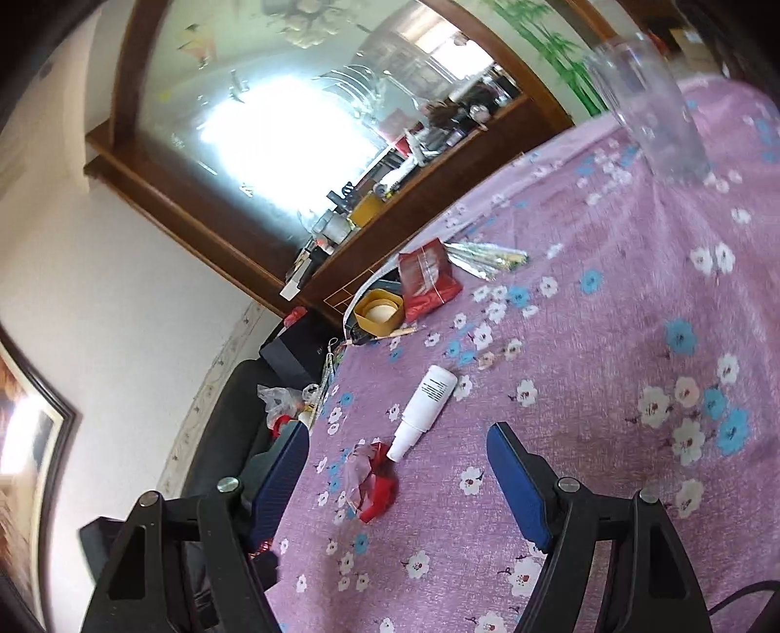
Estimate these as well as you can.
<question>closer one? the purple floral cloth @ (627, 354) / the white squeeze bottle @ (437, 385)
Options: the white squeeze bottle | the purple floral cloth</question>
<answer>the purple floral cloth</answer>
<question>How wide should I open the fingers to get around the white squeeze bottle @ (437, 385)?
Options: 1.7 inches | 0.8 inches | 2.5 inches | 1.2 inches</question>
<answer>1.2 inches</answer>
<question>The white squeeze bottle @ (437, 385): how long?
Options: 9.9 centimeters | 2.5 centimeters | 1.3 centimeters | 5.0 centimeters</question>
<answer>9.9 centimeters</answer>
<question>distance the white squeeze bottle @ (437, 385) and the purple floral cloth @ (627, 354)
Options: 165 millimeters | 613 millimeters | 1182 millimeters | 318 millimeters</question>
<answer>165 millimeters</answer>
